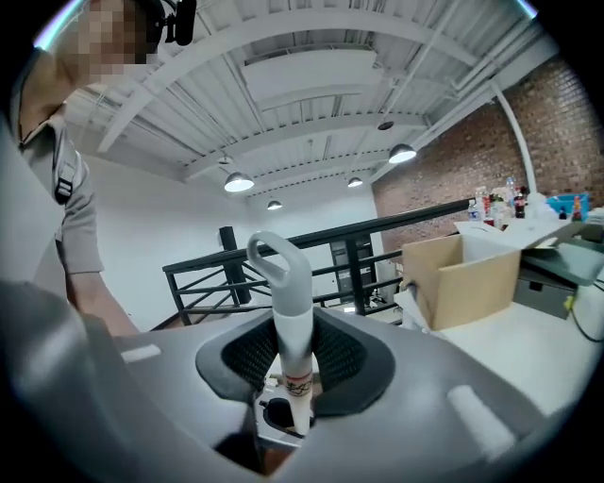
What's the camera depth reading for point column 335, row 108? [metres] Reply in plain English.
The camera is separated from point column 335, row 108 by 2.03 m.
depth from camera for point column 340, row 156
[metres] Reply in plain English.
Looking through the camera, point column 340, row 156 is about 4.08 m away.
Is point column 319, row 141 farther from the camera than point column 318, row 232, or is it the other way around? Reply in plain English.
Of point column 319, row 141 and point column 318, row 232, the one farther from the camera is point column 319, row 141.
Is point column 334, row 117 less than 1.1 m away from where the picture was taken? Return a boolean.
False
